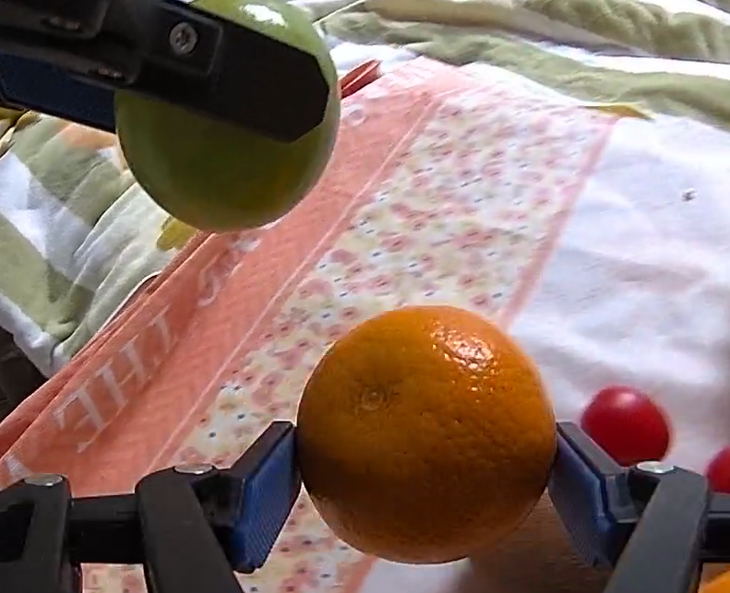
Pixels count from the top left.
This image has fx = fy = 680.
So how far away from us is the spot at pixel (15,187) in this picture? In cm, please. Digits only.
75.9
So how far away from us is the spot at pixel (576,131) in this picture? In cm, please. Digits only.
37.8
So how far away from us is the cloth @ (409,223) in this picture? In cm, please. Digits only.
36.1
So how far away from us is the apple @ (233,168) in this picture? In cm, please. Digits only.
14.1
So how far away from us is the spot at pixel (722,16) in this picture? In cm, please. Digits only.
69.8
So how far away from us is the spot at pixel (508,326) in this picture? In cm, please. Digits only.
30.1
